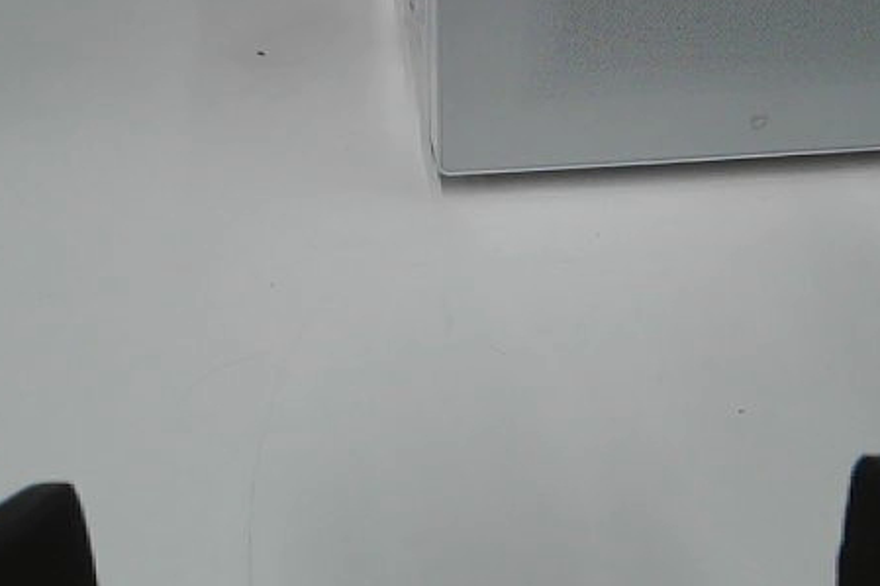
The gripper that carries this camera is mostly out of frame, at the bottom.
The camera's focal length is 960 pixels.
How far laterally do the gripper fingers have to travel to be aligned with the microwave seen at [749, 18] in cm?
right 14.6
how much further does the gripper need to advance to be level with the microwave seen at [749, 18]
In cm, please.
40.7
